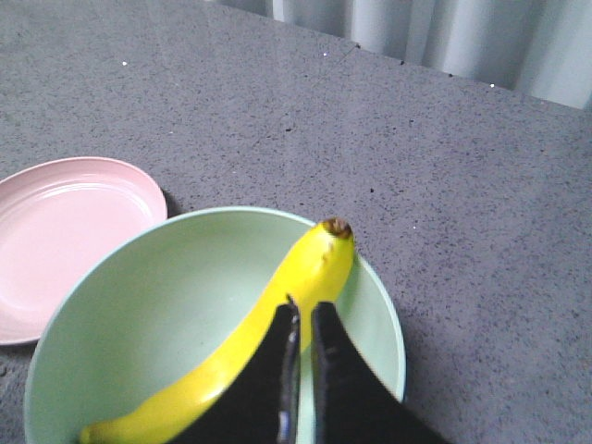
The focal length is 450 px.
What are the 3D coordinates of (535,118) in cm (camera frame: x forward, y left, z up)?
(50.7, -26.1, 10.4)

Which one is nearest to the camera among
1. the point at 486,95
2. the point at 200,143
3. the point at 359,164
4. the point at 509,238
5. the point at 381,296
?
the point at 381,296

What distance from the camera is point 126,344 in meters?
0.299

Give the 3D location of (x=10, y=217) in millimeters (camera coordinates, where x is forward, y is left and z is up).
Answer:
(431, 273, -5)

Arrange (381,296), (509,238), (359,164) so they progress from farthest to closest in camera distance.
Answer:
(359,164)
(509,238)
(381,296)

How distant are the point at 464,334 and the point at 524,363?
4.3cm

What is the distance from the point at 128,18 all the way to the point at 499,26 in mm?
537

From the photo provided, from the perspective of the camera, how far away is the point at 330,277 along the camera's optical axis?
262mm

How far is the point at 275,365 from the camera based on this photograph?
0.083 meters

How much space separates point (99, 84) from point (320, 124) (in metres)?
0.299

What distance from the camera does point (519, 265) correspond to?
37.9 cm

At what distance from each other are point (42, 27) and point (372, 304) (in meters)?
0.711

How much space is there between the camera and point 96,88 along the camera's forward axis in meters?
0.586

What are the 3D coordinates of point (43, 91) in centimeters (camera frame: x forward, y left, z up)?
(58.7, 32.8, 15.6)

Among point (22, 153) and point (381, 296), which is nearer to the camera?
point (381, 296)

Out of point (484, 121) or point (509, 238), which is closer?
point (509, 238)

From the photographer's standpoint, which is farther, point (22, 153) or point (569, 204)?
point (22, 153)

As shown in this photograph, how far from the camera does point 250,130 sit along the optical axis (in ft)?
1.686

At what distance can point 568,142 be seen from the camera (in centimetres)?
47.8

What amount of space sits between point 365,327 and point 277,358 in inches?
7.71

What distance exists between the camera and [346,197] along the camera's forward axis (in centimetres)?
44.0

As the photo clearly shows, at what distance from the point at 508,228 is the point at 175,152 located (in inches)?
13.49

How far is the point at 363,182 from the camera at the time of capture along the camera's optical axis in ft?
1.485
